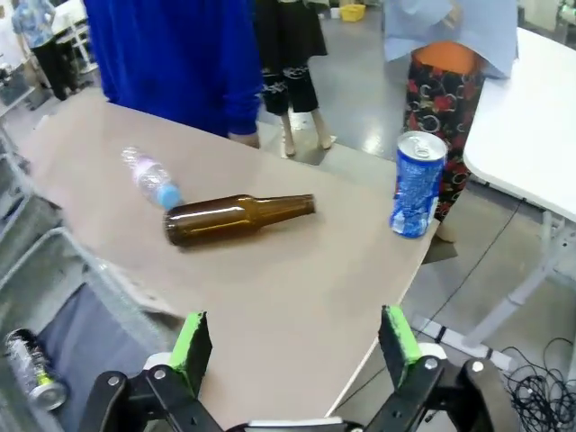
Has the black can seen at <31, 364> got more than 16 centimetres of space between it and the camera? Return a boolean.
True
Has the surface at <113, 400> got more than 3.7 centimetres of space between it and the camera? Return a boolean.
True
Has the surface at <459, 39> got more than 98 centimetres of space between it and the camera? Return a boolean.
False
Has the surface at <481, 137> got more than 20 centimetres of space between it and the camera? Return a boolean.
True
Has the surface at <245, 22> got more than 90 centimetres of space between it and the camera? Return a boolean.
False
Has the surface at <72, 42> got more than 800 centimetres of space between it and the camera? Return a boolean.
False
